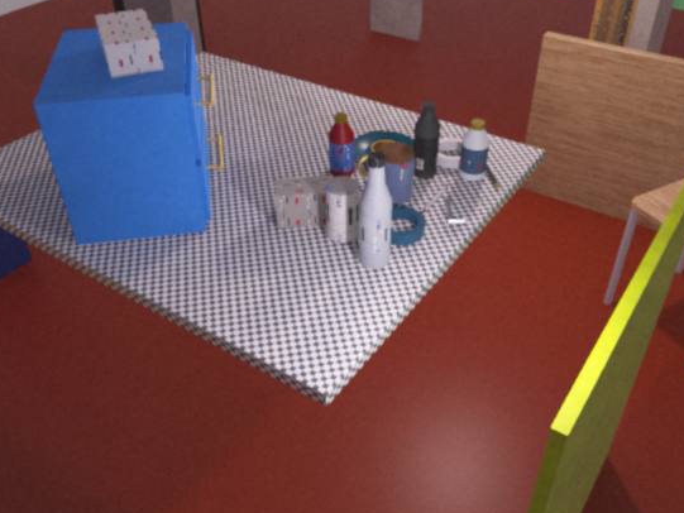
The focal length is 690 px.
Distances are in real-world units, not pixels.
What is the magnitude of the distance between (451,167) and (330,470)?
1.007 metres

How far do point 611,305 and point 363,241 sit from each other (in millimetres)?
1659

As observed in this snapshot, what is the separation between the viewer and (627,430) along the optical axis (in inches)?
85.40

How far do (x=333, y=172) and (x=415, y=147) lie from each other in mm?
194

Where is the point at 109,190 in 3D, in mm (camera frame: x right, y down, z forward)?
(-447, -128, 1321)

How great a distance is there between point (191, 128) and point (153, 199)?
16.7 centimetres

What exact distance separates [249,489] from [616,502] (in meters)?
1.047

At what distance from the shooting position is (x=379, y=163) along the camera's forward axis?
1.190 m

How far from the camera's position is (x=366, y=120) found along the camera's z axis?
1.788 m

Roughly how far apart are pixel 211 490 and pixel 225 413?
0.278m

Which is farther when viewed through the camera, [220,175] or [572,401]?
[220,175]

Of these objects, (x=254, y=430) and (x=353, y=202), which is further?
(x=254, y=430)

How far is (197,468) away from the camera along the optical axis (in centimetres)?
207.6

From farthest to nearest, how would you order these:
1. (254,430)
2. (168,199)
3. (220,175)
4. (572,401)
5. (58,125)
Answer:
(254,430)
(220,175)
(168,199)
(58,125)
(572,401)

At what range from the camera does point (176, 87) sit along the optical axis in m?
1.242

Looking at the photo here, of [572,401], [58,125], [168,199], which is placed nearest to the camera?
[572,401]

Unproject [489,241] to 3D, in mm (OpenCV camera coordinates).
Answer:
(626, -62, 2926)

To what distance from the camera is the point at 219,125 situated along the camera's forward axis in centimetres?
177.6

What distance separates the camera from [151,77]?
4.193 ft

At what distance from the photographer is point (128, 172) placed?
1.305m

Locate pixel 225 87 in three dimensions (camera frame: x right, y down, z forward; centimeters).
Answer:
(-33.1, -48.0, 195.4)

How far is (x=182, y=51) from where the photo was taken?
137.6cm
